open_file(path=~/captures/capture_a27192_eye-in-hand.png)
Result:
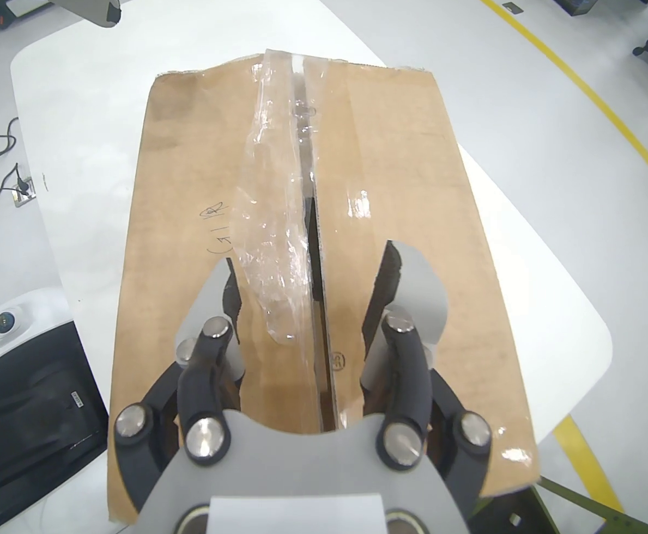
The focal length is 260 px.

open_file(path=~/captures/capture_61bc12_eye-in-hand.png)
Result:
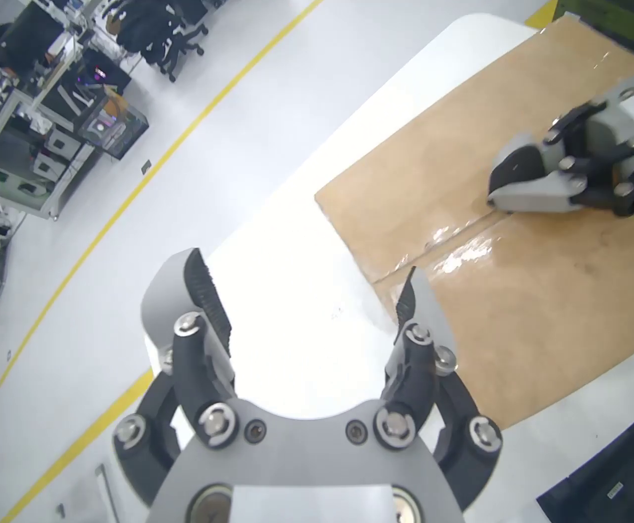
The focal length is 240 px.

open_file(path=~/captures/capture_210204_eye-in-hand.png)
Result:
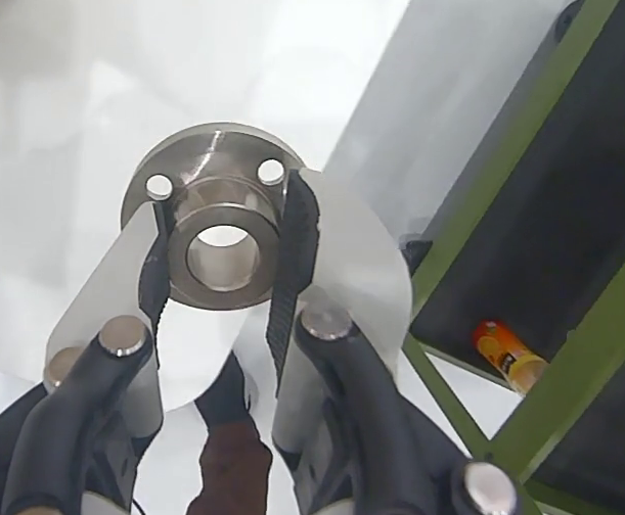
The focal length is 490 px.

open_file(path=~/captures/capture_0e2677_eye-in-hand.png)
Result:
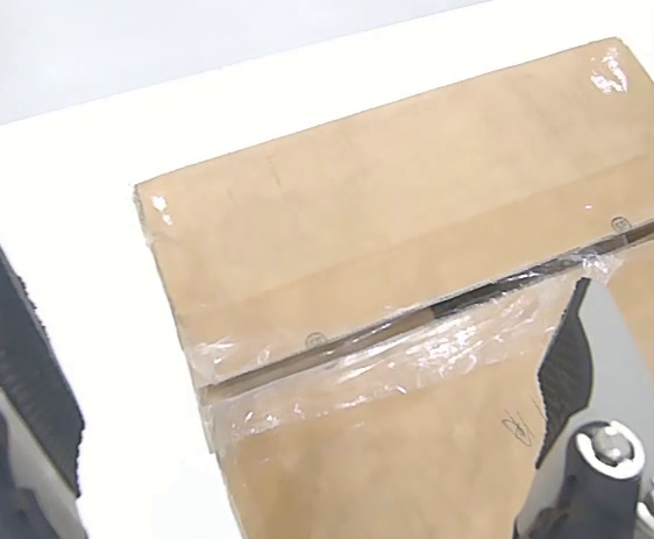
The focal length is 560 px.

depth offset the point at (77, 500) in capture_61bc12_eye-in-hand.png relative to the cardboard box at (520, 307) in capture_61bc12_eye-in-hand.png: 107.4 cm.
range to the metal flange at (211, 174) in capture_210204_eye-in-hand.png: 12.5 cm.
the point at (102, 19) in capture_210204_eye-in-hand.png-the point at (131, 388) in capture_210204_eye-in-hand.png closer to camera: The point at (131, 388) in capture_210204_eye-in-hand.png.
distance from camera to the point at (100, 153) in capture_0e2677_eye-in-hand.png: 46.5 cm.
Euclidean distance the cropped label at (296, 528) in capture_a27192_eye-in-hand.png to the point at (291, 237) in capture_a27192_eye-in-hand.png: 13.8 cm.
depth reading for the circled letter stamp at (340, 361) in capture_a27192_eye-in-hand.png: 14.7 cm.
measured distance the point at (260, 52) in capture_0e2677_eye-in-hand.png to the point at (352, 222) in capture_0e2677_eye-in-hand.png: 107.9 cm.
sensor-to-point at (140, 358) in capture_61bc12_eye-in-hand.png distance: 133.6 cm.
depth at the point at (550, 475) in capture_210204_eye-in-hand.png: 61.9 cm.
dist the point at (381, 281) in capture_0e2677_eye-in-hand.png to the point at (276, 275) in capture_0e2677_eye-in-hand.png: 5.1 cm.
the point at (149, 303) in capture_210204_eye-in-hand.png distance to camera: 10.0 cm.
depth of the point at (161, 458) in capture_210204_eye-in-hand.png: 103.4 cm.
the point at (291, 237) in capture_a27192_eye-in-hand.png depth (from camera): 16.5 cm.
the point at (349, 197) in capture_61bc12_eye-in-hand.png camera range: 23.8 cm.
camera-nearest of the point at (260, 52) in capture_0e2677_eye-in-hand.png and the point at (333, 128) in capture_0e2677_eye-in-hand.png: The point at (333, 128) in capture_0e2677_eye-in-hand.png.
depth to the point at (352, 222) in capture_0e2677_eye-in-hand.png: 28.3 cm.
